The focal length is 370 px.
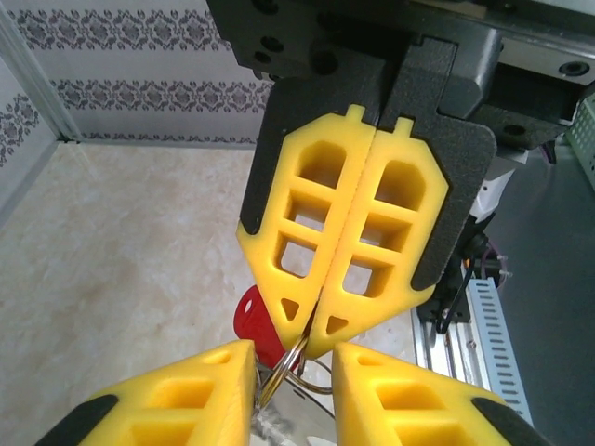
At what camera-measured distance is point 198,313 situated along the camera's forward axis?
53.6cm

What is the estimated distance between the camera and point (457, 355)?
48.6 cm

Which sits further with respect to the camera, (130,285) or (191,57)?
(191,57)

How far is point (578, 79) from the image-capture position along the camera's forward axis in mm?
91

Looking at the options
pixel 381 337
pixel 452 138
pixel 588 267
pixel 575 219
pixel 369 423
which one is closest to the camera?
pixel 369 423

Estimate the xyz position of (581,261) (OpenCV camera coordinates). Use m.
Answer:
(0.452, 0.055, 0.563)

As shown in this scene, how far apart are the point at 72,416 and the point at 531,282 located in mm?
631

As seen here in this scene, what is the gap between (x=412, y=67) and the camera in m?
0.08

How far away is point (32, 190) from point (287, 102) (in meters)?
0.80

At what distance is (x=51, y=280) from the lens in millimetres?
579

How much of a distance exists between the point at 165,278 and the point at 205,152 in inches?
11.50

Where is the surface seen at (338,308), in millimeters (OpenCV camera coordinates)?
(12, 21, 93)

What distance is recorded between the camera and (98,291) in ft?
1.85

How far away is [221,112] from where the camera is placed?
775 mm

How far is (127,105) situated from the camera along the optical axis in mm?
783

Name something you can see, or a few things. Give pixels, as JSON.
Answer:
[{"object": "keys", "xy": [252, 321]}]

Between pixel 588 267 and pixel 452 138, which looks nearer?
pixel 452 138

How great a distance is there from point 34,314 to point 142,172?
0.31 meters
